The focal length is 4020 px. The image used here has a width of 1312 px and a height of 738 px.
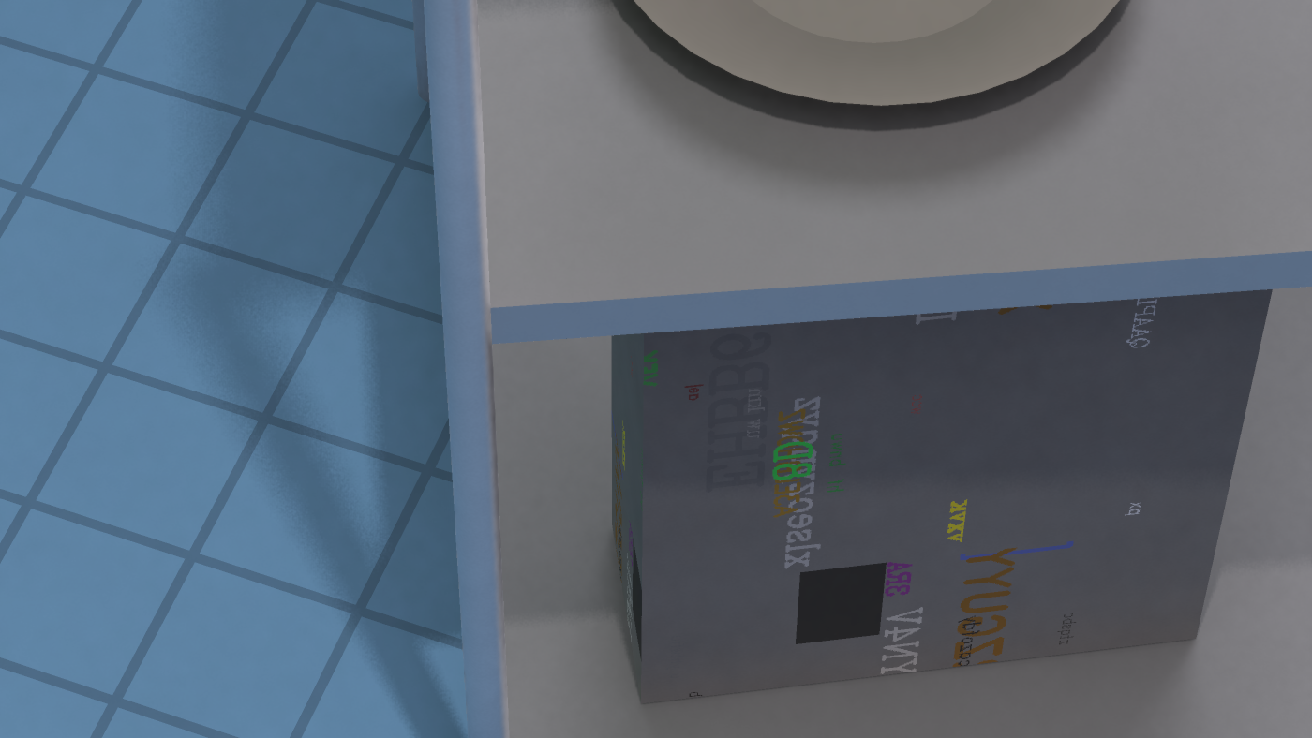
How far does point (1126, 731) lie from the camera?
1.19 meters

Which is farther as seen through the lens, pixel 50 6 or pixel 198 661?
pixel 50 6

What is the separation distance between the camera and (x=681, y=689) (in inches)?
47.00

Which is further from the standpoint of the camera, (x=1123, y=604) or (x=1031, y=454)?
(x=1123, y=604)

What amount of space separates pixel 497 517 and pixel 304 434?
0.784 feet

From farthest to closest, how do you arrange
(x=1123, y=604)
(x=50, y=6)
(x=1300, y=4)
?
(x=50, y=6), (x=1123, y=604), (x=1300, y=4)

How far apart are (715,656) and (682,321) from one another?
216mm

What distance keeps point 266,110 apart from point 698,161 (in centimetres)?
37.6

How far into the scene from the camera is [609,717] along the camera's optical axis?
1.20 metres

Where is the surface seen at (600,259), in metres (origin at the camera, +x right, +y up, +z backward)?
(-0.014, 0.027, -0.984)

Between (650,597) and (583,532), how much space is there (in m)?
0.09

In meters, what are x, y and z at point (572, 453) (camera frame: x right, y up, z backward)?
(-0.026, -0.026, -1.251)

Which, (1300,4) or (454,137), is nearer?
(454,137)

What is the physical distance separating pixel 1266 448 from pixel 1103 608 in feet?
0.32

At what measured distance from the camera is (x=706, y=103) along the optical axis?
1.01m

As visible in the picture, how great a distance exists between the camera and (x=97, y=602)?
123.5 centimetres

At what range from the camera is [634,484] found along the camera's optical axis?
1.13 m

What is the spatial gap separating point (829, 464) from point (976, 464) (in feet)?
0.14

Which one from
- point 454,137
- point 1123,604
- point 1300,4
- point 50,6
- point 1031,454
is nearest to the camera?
point 454,137

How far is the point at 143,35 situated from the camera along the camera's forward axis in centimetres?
136.9

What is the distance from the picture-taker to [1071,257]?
3.235 feet

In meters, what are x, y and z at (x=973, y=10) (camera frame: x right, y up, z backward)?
(0.081, 0.092, -1.027)

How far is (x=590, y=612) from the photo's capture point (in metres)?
1.22
